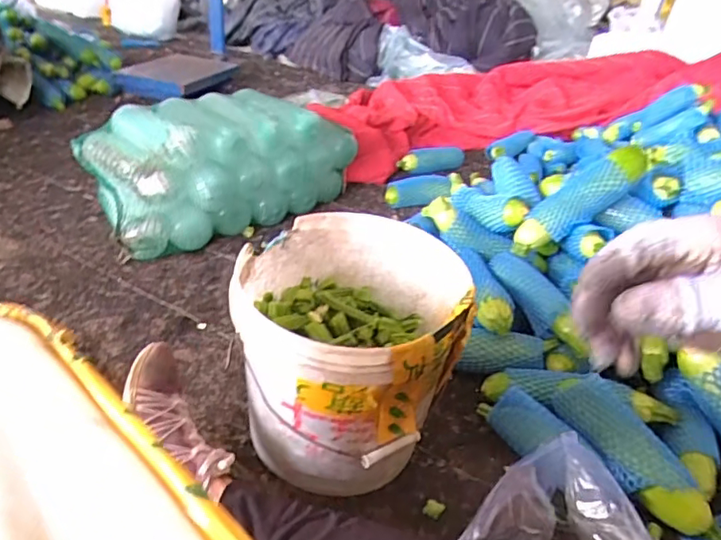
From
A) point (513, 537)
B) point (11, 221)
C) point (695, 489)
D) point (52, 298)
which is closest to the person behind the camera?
point (513, 537)

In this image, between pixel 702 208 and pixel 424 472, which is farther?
pixel 702 208

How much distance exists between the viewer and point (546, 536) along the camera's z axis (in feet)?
1.272

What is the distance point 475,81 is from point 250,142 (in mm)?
1219

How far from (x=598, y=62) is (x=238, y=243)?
169.7 cm

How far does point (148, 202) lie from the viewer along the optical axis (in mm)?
975

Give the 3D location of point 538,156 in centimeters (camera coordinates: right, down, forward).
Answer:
(50.2, -32.3, 158.1)

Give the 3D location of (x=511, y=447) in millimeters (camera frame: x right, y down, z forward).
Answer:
(195, 231, 723)

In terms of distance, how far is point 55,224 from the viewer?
1084 millimetres

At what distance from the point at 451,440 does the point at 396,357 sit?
0.288m

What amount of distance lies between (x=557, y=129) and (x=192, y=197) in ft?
3.972

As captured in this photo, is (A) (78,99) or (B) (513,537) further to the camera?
(A) (78,99)

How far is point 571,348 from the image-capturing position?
831 mm

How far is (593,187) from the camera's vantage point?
36.55 inches

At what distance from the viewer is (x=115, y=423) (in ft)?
0.828

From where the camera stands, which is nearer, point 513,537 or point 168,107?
point 513,537

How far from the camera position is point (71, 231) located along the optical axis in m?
1.071

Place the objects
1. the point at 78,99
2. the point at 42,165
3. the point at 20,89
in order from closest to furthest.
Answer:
the point at 42,165 → the point at 20,89 → the point at 78,99

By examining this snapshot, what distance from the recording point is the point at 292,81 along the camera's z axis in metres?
2.337

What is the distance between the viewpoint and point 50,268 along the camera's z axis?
37.86 inches

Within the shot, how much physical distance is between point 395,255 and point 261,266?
0.593ft

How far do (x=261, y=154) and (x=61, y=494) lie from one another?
846 mm

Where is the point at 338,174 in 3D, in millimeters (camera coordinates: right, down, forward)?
(-54, -226, 1285)
